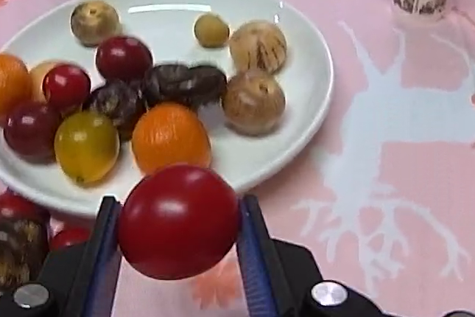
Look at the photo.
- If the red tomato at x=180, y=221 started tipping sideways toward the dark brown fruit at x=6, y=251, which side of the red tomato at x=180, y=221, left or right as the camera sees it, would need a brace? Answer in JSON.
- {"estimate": "left"}
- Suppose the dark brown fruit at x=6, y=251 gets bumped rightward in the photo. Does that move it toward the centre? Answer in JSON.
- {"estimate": "yes"}
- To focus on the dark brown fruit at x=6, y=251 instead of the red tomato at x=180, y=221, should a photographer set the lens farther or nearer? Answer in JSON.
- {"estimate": "farther"}
